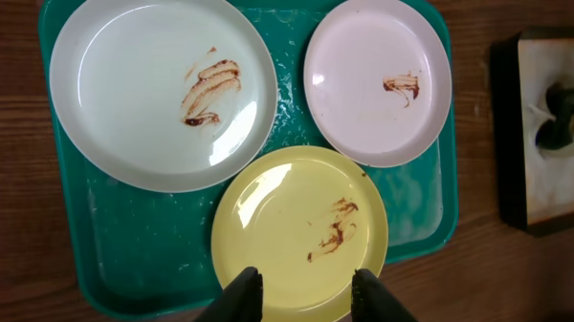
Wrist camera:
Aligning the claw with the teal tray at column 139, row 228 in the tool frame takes 155 millimeters to the left and 100 millimeters down.
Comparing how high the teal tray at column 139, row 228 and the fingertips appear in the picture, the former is higher.
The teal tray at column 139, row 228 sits 246 millimeters from the gripper's fingertips.
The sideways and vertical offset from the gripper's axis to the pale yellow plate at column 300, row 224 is 6 millimeters to the left and 120 millimeters down.
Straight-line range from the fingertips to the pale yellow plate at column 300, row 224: 232 millimeters.
